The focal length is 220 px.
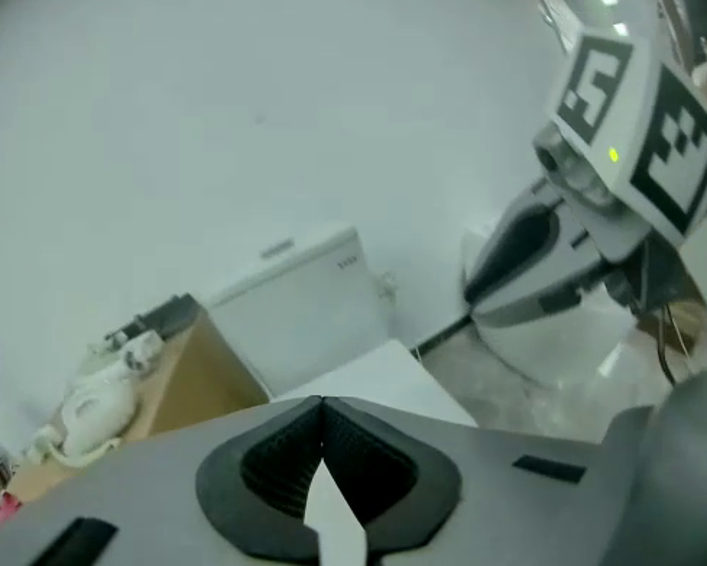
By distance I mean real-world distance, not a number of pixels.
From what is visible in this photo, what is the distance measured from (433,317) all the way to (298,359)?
664 mm

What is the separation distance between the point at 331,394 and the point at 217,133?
72.4cm

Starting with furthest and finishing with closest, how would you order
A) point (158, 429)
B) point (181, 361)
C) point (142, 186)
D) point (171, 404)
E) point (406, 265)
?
point (406, 265)
point (142, 186)
point (181, 361)
point (171, 404)
point (158, 429)

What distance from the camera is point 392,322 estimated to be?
865 millimetres

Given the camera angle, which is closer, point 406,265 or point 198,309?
point 198,309

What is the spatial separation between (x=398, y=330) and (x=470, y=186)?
2.185ft

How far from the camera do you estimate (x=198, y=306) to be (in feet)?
1.717

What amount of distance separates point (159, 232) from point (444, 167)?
96.8cm

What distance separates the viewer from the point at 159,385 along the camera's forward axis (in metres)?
0.271

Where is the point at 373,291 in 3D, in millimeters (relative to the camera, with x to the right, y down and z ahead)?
(49, 21, 532)

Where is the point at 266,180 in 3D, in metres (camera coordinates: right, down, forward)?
(-0.234, -0.291, 0.547)

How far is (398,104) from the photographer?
2.057 ft

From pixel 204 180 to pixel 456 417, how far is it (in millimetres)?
792

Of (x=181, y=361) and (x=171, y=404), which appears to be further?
(x=181, y=361)

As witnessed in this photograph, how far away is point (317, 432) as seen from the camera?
0.095 meters

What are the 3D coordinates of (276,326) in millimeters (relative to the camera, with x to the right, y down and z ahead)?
(-166, 95, 450)

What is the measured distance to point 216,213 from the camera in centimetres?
51.3

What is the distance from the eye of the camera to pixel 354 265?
1.634 ft

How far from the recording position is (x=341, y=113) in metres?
0.572

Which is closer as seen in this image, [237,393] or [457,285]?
[237,393]

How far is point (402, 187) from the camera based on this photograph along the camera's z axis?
71.6 cm

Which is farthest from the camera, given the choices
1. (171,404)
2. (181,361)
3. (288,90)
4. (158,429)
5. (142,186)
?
(288,90)

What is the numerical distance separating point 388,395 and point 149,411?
0.432 meters
